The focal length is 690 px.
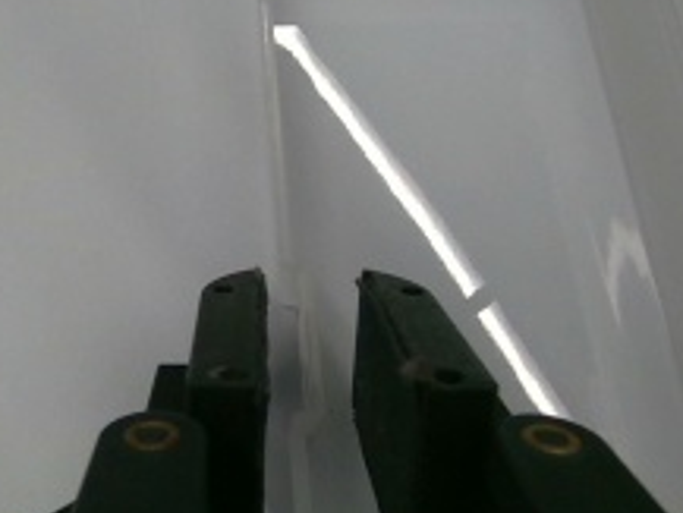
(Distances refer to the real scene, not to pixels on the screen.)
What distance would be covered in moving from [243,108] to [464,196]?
0.05m

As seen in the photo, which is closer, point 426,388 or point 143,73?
point 426,388

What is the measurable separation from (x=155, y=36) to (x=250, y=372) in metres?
0.09

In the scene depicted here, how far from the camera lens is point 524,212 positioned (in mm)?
137

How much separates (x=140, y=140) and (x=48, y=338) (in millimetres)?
42

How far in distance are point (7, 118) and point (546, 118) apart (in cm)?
10.7

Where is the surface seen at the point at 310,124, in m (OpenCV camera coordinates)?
(-0.007, -0.026, 0.137)

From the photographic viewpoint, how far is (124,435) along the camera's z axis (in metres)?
0.06

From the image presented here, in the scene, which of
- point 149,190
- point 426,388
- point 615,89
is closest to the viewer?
point 426,388

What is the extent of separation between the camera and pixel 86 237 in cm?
12.2

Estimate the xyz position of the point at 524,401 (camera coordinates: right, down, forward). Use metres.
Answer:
(0.031, 0.025, 0.124)

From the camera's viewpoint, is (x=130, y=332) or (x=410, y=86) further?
(x=410, y=86)

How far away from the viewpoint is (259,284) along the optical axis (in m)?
0.09

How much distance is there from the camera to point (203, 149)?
132 millimetres

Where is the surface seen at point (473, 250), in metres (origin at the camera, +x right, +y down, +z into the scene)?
(0.024, -0.001, 0.132)

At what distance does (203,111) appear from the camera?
0.14 meters

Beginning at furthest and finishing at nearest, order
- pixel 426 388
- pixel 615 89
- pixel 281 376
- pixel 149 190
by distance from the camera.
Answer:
pixel 615 89 > pixel 149 190 > pixel 281 376 > pixel 426 388

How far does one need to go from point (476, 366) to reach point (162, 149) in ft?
0.27

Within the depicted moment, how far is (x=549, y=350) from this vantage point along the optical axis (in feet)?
0.42

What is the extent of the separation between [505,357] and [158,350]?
0.06 metres

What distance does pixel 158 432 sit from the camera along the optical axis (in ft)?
0.21

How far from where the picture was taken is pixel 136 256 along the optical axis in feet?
0.40
